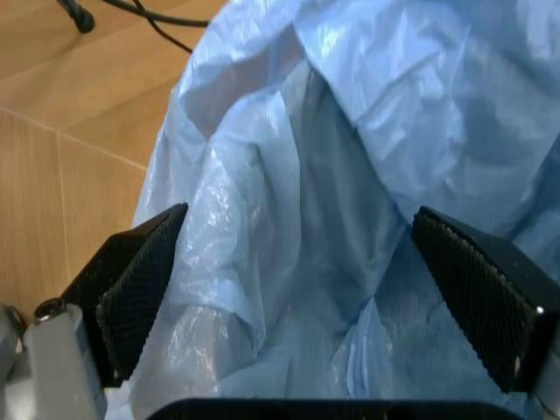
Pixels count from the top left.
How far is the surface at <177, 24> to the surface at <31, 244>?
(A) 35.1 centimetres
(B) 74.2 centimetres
A
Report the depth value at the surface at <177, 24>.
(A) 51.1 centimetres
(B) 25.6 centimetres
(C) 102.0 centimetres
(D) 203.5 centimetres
A
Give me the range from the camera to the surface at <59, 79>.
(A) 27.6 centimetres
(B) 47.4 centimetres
B
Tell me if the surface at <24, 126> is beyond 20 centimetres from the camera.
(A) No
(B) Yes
B
